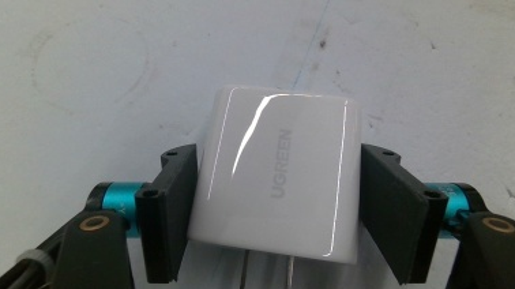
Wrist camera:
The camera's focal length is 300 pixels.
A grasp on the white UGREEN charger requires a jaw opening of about 4.1 cm.
